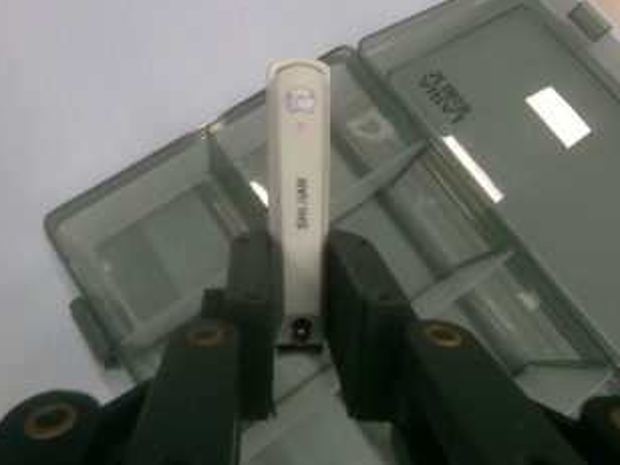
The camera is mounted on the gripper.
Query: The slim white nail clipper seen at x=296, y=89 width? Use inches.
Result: about 0.5 in
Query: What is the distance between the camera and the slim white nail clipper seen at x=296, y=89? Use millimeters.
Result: about 84 mm
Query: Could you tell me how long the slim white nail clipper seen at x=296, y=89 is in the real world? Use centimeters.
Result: about 5.9 cm
